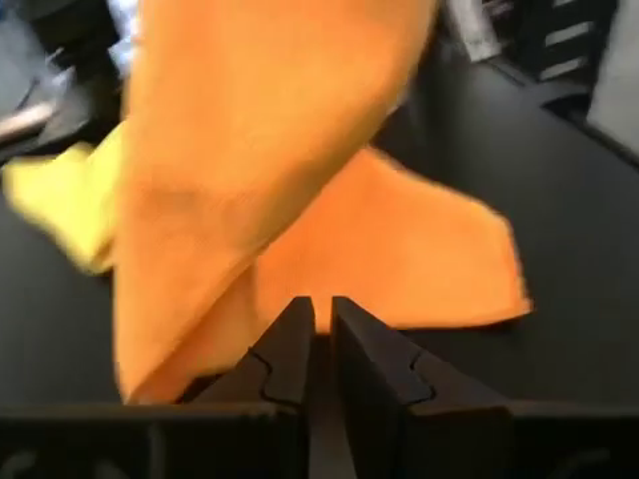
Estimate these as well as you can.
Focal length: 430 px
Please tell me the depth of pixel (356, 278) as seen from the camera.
0.25 metres
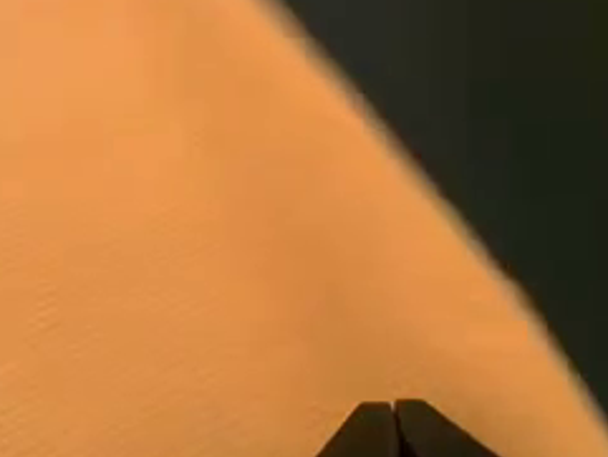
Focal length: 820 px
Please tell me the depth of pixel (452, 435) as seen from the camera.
0.09 metres
